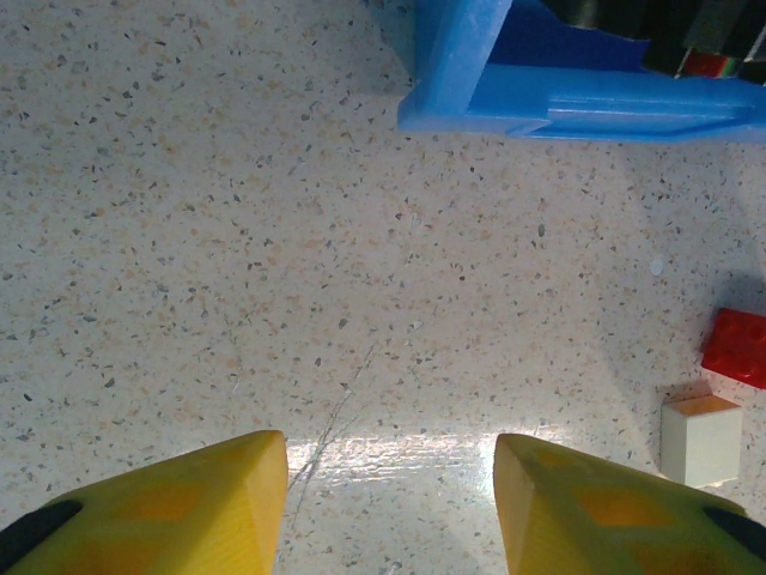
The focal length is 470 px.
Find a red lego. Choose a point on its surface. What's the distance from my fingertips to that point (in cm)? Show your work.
Where the fingertips would meet: pixel (389, 458), depth ≈ 9.3 cm
Red lego: pixel (735, 353), depth ≈ 21.5 cm
Ahead = object depth - fingertip depth = 21.5 - 9.3 = 12.2 cm
Right of the fingertips ≈ 16.3 cm
Down from the fingertips ≈ -0.3 cm
Straight-line distance = √(ahead² + right² + down²) = √(12.2² + 16.3² + (-0.3)²) = 20.4 cm
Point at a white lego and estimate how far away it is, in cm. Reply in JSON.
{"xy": [703, 425], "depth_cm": 21.9}
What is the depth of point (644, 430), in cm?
23.1
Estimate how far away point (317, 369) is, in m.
0.192
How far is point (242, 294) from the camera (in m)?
0.182
